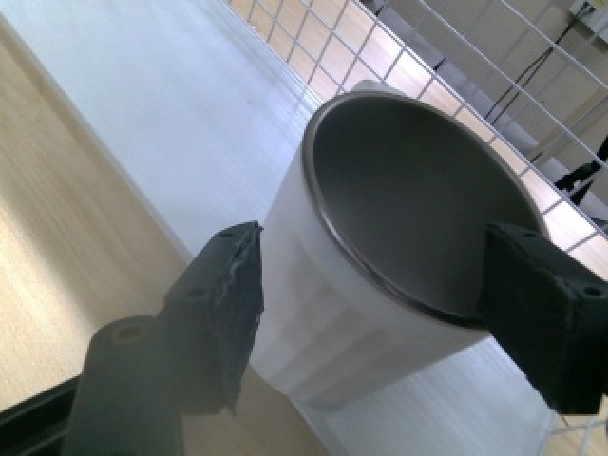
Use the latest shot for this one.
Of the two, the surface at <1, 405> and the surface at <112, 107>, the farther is the surface at <112, 107>.
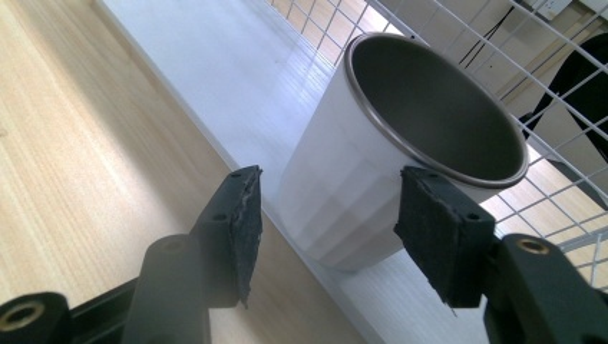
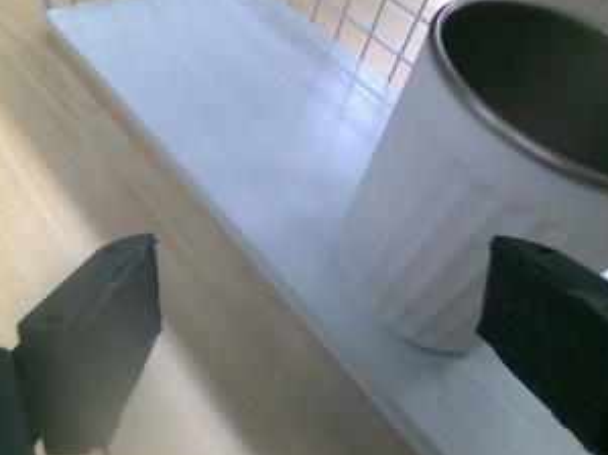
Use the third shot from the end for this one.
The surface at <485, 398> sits 20.7 centimeters from the camera.
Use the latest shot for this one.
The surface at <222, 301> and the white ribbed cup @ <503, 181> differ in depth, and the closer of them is the white ribbed cup @ <503, 181>.
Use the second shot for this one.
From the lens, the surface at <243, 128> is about 21.9 centimeters away.
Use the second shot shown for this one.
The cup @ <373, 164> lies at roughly 9.9 centimeters from the camera.
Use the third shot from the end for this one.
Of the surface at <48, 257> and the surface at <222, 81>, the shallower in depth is the surface at <48, 257>.
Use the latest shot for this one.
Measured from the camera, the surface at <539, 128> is 16.7 centimeters away.
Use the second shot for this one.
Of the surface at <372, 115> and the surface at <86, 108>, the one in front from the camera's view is the surface at <372, 115>.
